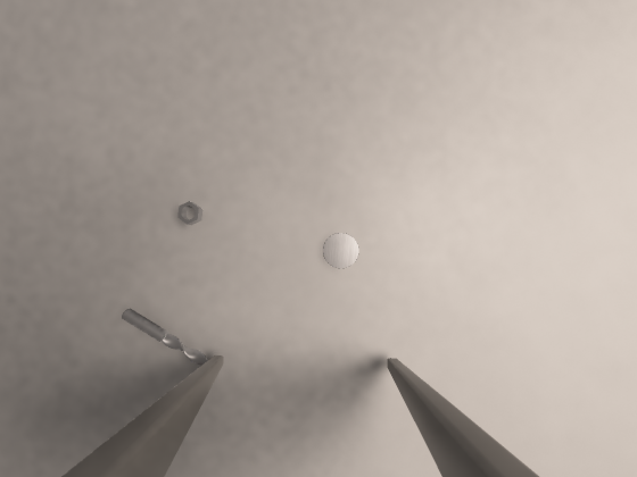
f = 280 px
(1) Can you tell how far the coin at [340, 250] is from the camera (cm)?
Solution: 17.8 centimetres
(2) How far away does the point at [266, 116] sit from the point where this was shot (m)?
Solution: 0.183 metres
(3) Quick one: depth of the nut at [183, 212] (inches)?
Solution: 6.9 inches
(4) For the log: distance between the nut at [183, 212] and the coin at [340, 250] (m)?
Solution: 0.103 metres
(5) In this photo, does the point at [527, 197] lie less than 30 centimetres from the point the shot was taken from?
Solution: Yes
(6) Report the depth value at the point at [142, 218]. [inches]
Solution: 7.1 inches
